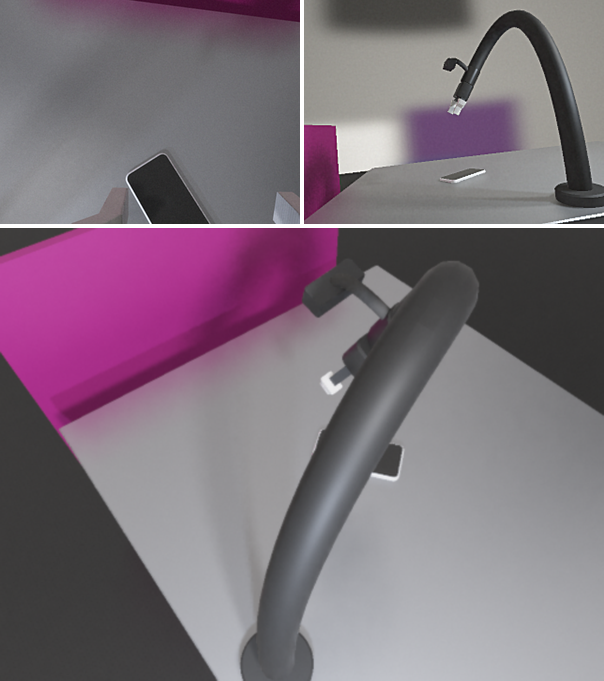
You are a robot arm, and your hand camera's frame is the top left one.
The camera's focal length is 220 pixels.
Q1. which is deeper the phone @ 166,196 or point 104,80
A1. point 104,80

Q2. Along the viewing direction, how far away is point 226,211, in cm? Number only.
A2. 30.2

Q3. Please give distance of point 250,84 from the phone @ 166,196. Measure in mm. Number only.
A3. 237

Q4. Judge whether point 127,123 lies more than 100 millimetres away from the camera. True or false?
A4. True.

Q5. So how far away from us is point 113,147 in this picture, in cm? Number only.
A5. 31.9

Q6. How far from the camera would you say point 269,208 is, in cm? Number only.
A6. 30.8

